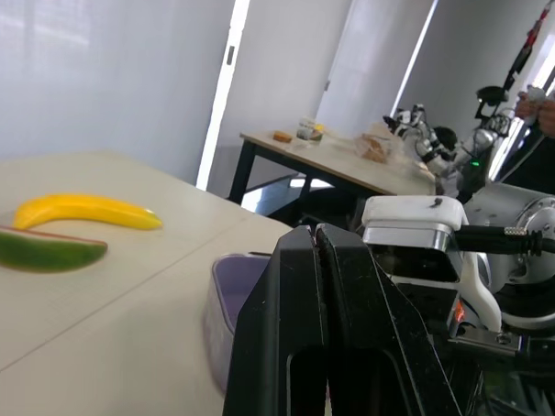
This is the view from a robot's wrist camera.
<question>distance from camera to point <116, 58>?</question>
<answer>858 mm</answer>
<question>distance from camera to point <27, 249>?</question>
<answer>386 mm</answer>
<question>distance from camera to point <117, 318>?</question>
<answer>368 mm</answer>
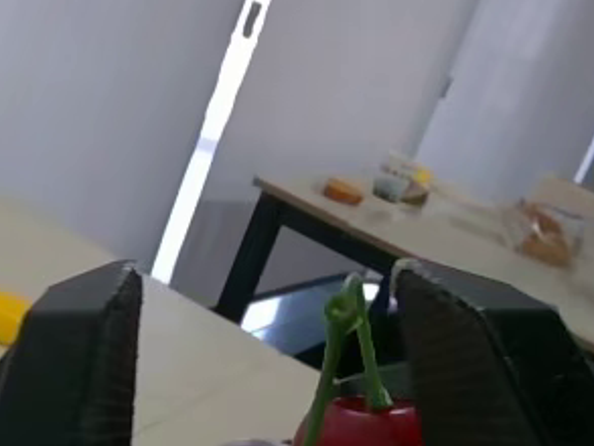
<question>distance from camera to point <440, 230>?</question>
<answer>1635 mm</answer>
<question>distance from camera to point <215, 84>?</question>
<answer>1380 mm</answer>
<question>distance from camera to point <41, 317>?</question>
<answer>74 mm</answer>
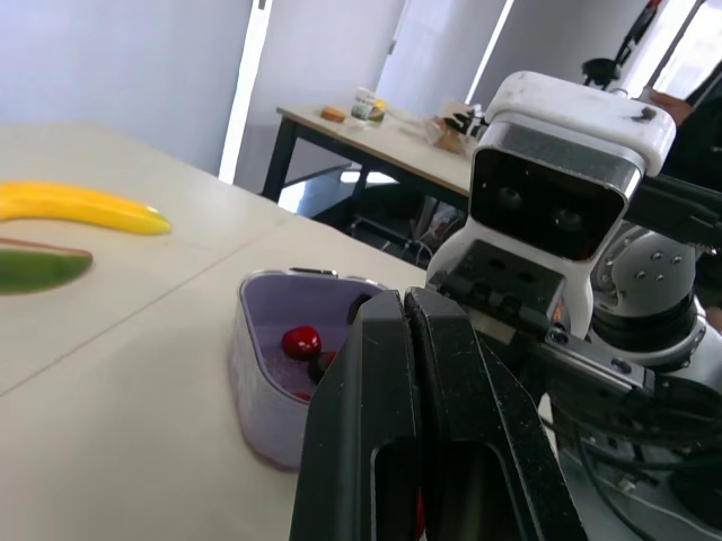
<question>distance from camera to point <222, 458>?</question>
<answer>289 mm</answer>
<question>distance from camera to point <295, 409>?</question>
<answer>259 mm</answer>
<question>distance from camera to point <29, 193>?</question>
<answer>431 mm</answer>
